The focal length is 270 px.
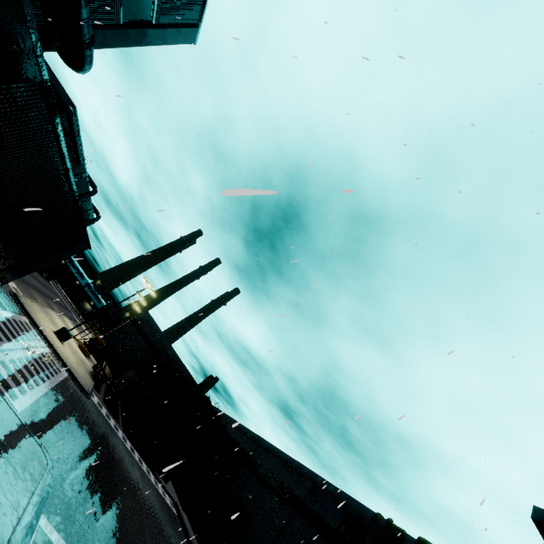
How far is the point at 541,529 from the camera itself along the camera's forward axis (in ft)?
48.4

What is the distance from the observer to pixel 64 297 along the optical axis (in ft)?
255

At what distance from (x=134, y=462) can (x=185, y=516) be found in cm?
1025

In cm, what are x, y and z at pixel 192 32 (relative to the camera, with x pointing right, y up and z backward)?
(-416, 1254, -1425)

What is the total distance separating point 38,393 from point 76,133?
36.8 meters

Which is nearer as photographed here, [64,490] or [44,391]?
[64,490]

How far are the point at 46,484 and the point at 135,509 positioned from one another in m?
10.7

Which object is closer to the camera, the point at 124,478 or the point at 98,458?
the point at 98,458

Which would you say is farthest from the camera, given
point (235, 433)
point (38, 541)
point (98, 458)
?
point (235, 433)

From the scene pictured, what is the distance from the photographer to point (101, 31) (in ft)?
38.3

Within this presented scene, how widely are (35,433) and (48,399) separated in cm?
480

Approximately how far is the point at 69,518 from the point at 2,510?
4123 millimetres

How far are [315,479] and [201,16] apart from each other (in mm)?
34598

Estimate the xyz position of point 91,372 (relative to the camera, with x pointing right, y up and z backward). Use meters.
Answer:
(-21.46, -11.97, -32.31)

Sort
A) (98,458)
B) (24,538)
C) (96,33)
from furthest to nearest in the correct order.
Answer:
1. (98,458)
2. (96,33)
3. (24,538)

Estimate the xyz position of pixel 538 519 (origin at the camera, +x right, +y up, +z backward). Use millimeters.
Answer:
(14336, -13330, -14633)

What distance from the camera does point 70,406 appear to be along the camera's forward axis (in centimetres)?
1784

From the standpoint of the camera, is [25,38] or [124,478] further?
[124,478]

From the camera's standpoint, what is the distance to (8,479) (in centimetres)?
737

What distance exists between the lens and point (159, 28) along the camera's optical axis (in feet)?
42.7

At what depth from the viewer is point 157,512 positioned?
67.8 feet

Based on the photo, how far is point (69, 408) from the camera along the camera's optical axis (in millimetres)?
17297

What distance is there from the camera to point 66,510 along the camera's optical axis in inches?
379
